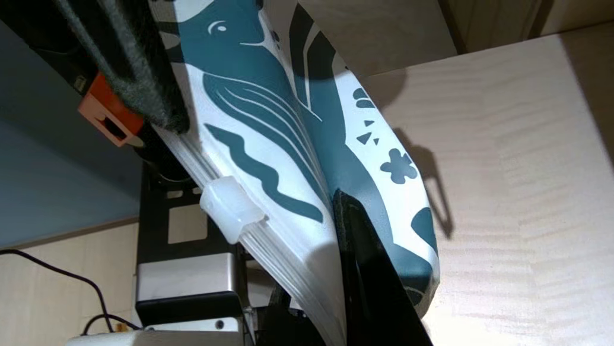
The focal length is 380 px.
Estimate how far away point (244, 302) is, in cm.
52.2
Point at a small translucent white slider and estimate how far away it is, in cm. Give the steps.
Pixel: (227, 204)
Edges: (208, 182), (245, 226)
Apparent size = √((245 - 208)² + (226 - 182)²) = 57 px
Real size ≈ 1.1 cm
Depth = focal length · real size / apparent size = 380 · 1.1 / 57 = 7.3 cm
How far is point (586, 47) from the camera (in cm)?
34.1
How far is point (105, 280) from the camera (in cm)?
131.1
